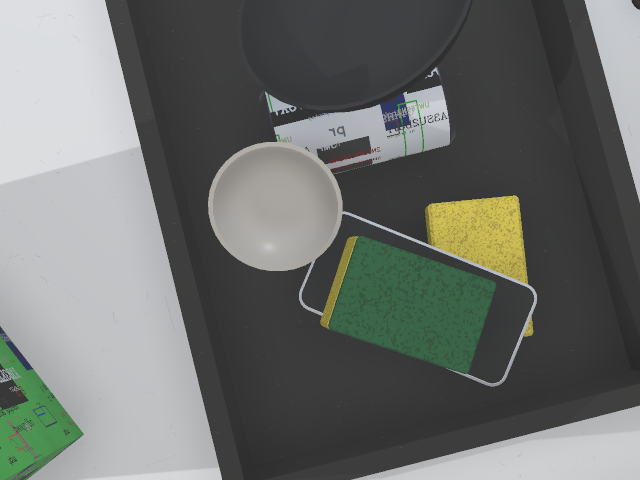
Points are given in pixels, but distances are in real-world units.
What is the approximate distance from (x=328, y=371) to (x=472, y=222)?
144 millimetres

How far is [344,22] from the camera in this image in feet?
2.260

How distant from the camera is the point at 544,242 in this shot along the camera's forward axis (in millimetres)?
726

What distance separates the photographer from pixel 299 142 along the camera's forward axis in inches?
26.19

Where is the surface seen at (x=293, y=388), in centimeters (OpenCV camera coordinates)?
(-1.9, 10.4, 71.9)

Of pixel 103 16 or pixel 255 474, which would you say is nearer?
pixel 255 474

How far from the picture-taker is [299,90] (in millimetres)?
665

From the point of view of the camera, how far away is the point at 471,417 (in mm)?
685

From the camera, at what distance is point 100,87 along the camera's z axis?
0.735 metres

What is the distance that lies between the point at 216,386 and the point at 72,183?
0.192 metres

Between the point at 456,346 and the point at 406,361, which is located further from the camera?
the point at 406,361

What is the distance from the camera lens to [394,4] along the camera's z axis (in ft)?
2.224

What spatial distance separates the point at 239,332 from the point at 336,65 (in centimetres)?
19.7

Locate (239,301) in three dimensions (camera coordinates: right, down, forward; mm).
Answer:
(-57, 43, 723)

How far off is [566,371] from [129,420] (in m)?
0.308

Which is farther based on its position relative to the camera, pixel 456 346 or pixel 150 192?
pixel 150 192

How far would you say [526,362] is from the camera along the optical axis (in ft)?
2.365
